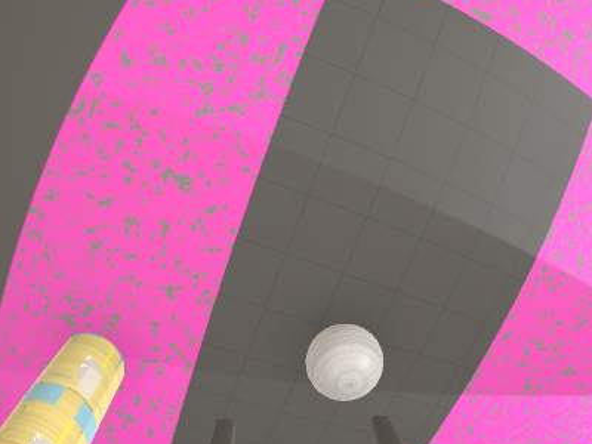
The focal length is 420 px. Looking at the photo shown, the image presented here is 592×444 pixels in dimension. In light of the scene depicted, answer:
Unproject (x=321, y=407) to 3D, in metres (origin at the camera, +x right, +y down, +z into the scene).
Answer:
(0.021, 0.148, 0.312)

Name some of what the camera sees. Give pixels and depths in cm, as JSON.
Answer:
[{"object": "ball", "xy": [344, 361], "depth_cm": 24.8}, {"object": "can", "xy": [55, 422], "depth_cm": 18.8}]

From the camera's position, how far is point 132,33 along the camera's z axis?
0.787 feet

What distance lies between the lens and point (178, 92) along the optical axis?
252 millimetres

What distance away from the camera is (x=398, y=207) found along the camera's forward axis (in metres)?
0.28

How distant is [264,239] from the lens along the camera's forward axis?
0.908 feet

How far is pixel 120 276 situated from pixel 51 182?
0.275ft

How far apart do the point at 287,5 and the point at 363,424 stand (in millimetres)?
321

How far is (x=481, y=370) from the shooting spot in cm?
31.5

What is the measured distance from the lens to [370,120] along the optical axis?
263 millimetres

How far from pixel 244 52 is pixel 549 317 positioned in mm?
315

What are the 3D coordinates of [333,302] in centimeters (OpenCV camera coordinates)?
(2.7, 5.6, 29.1)

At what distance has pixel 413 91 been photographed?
0.26m

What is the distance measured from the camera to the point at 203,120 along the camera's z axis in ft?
0.84
